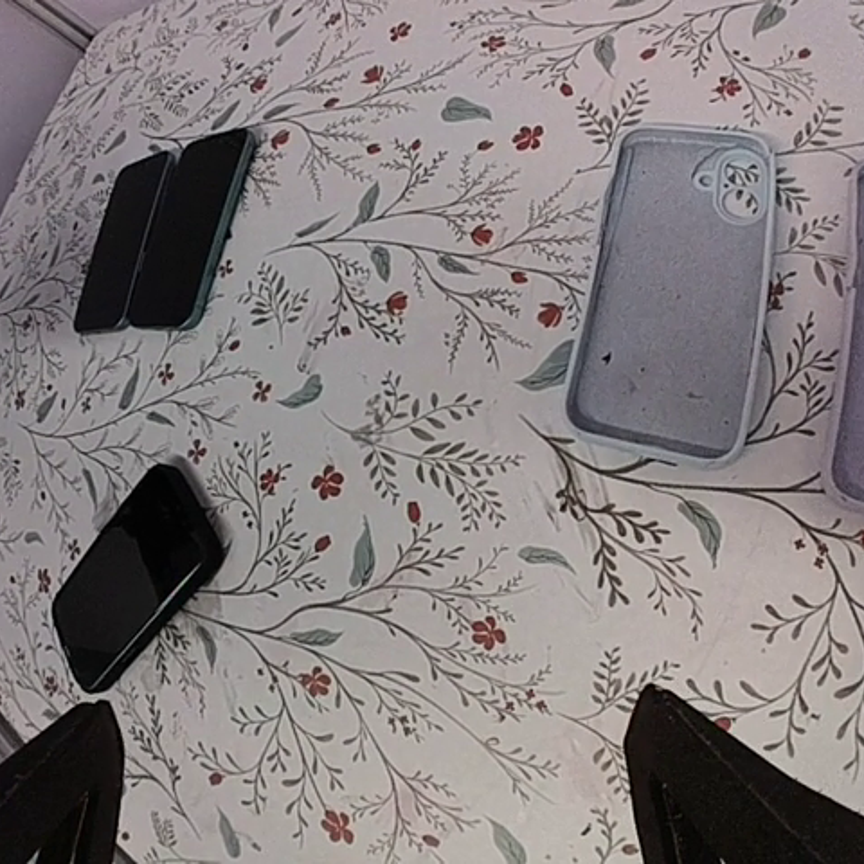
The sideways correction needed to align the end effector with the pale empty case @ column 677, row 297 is 128mm to the right.
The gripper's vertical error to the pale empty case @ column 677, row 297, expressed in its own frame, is 40mm up.
